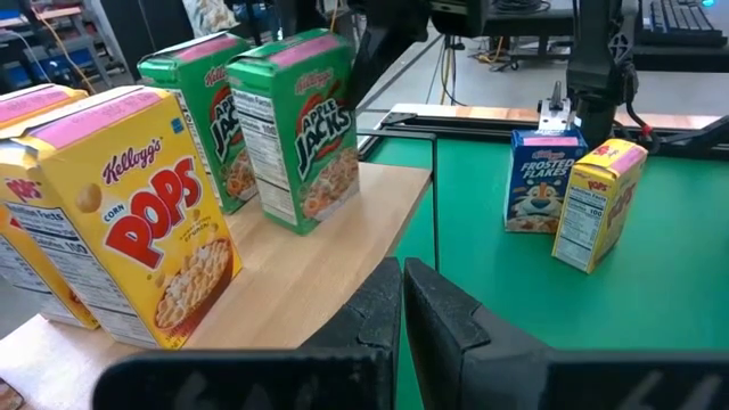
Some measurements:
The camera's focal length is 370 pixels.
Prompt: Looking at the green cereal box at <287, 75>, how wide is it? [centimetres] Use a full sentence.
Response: The green cereal box at <287, 75> is roughly 7.5 centimetres across.

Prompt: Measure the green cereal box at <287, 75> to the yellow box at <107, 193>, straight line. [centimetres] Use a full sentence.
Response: The estimated distance from the yellow box at <107, 193> to the green cereal box at <287, 75> is 11.0 centimetres.

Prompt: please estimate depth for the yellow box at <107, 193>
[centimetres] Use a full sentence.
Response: The z-distance from the camera to the yellow box at <107, 193> is 15.6 centimetres.

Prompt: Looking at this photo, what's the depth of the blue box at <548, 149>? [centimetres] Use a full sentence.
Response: In this image, the depth of the blue box at <548, 149> is roughly 39.8 centimetres.

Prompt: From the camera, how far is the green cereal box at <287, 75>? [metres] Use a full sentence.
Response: From the lens, the green cereal box at <287, 75> is about 0.211 metres away.

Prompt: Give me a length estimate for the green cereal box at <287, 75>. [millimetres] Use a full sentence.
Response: Based on the photo, the length of the green cereal box at <287, 75> is estimated at 125 millimetres.

